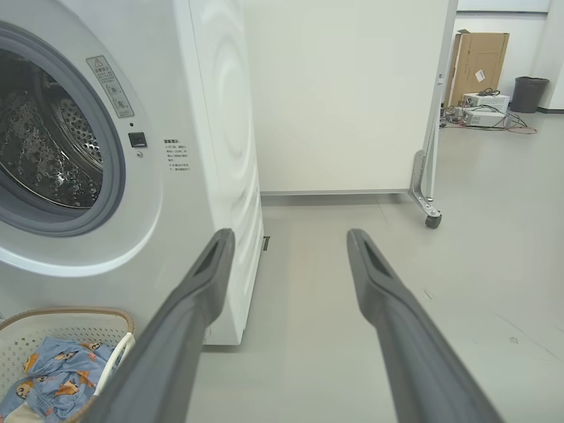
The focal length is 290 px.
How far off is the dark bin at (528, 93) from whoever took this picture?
~2427 millimetres
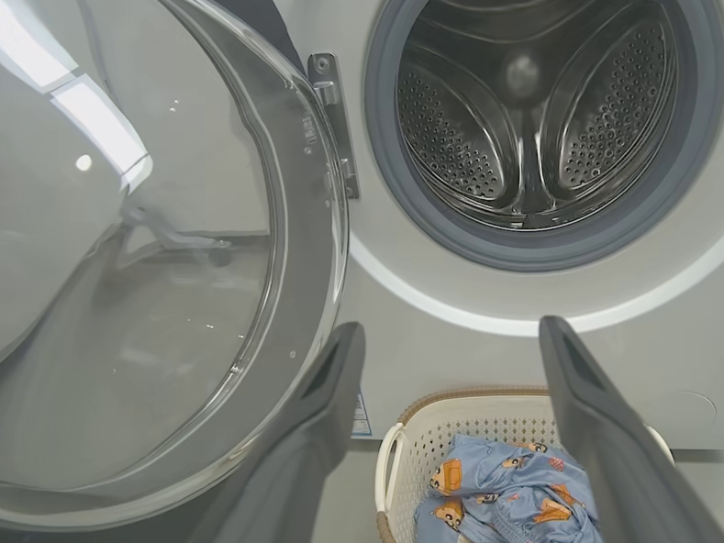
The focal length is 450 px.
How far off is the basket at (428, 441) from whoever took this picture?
~576 millimetres
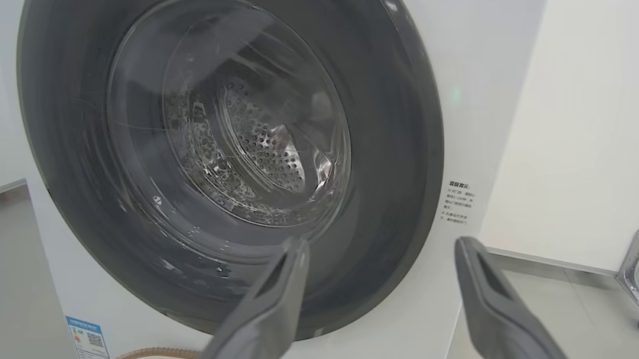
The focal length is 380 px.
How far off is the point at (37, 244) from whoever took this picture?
~1051 millimetres
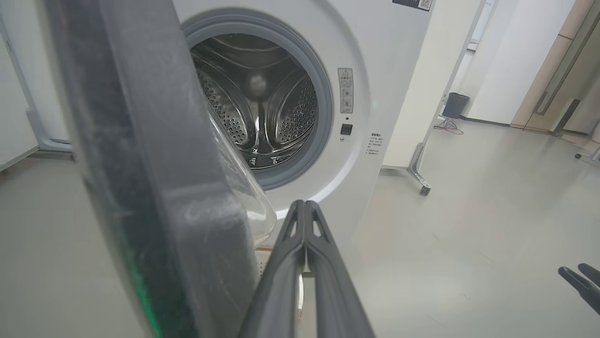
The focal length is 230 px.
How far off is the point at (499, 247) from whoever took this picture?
~945 millimetres
